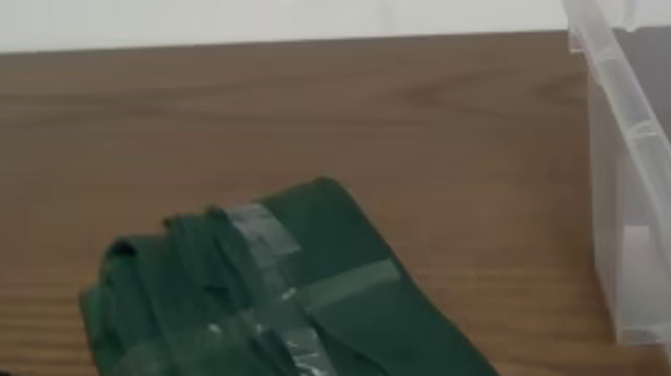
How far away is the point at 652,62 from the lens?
319 mm

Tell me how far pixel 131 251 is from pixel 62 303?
0.266 ft

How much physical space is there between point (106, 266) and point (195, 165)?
16.4 centimetres

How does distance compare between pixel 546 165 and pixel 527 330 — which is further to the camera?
pixel 546 165

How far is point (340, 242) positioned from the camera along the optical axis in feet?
1.15

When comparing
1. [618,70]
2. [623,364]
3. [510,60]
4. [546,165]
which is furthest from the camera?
[510,60]

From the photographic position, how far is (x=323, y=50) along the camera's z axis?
23.84 inches

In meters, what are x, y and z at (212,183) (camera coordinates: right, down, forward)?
(-0.068, -0.003, 0.470)

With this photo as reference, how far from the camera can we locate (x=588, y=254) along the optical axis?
37.7 cm

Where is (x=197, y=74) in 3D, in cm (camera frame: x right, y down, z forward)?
(-9.8, -8.2, 59.4)

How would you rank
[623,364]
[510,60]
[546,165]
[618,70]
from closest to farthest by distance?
[618,70]
[623,364]
[546,165]
[510,60]

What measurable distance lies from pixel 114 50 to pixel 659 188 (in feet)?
1.77

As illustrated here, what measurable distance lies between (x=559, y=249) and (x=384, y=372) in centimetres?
14.5

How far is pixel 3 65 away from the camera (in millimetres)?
648

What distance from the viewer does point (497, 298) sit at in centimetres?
35.9

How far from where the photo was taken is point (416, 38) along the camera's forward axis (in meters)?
0.61

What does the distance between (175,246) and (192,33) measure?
33.8 cm

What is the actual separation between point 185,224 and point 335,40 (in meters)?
0.31

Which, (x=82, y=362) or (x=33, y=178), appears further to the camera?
(x=33, y=178)

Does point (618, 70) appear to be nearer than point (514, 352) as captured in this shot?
Yes

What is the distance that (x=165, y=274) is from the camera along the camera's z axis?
319 millimetres

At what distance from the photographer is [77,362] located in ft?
1.19

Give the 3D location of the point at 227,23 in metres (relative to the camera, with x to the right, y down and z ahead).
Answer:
(-0.081, -0.127, 0.625)
